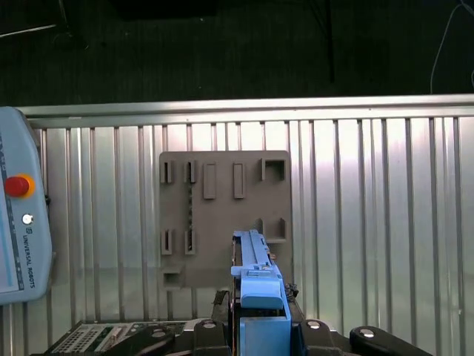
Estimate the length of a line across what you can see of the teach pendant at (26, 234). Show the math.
Real size ≈ 27.7 cm
Endpoints: (26, 119), (26, 301)
Apparent size = 301 − 119 = 182 px
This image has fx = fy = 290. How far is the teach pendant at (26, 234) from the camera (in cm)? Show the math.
Depth = focal length × real size / apparent size = 290 × 27.7 / 182 = 44.1 cm
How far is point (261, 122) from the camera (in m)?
0.477
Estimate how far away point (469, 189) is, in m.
0.475
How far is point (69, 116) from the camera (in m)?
0.473
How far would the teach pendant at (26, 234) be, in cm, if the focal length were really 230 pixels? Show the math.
Depth = focal length × real size / apparent size = 230 × 27.7 / 182 = 35.0 cm
